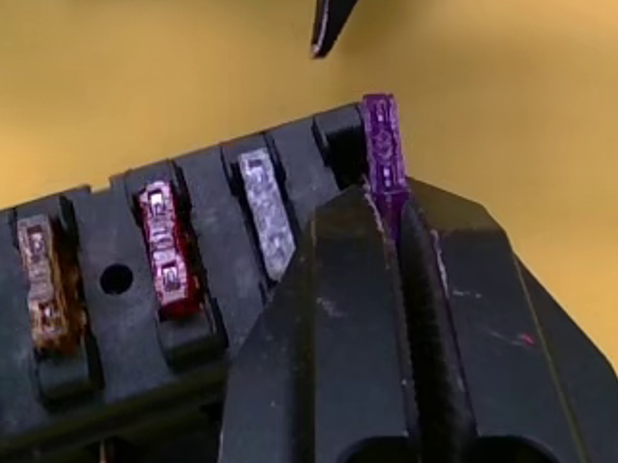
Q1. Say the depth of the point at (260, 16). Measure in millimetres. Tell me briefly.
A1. 155 mm.

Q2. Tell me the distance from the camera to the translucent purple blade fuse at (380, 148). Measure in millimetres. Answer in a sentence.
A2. That's 104 mm.

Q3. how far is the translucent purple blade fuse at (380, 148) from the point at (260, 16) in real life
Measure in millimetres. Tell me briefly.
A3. About 65 mm apart.

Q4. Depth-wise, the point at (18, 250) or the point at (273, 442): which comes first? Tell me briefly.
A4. The point at (273, 442), it seems.

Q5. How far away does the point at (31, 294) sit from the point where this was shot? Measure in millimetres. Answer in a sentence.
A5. Its depth is about 112 mm.

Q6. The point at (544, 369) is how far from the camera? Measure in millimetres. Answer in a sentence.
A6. The camera is 67 mm from the point at (544, 369).

